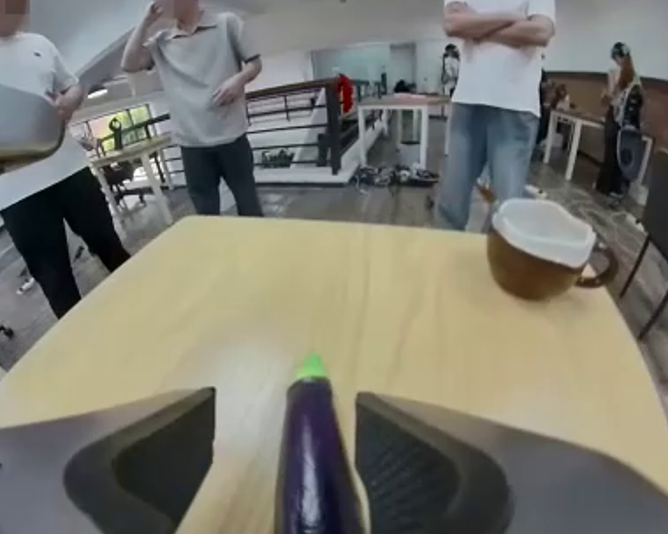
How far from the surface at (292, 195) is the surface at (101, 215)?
Approx. 75.1 inches.

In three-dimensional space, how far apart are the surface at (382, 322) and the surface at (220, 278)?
Approx. 7.2 inches.

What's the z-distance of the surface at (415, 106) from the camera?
Approx. 94.7 inches.

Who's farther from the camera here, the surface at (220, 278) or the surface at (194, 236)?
The surface at (194, 236).

